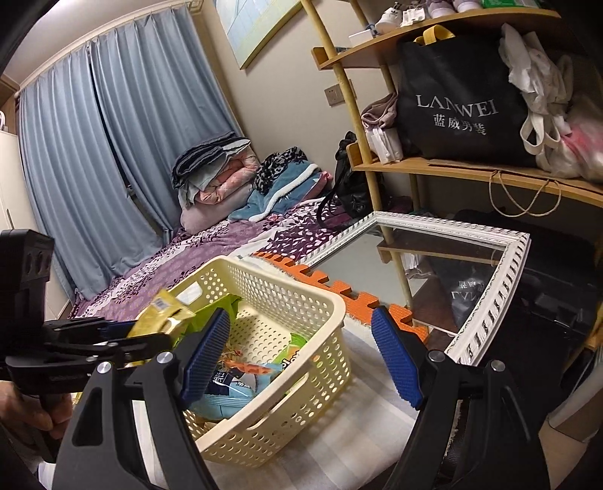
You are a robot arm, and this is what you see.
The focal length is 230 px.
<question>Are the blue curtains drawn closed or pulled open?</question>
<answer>Drawn closed</answer>
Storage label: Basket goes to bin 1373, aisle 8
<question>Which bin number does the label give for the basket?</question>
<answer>Bin 1373</answer>
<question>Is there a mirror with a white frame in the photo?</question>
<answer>Yes, there is</answer>
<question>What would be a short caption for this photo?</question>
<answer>Gripper over a basket of packets in a bedroom</answer>
<question>i need the depth for pixel (436, 366)
No need to be exact. Don't use digits.</question>
<answer>seven centimetres</answer>
<question>How far away does pixel (209, 357) sit from the point where this was shot? No need to be exact. Don't use digits.</question>
<answer>nine centimetres</answer>
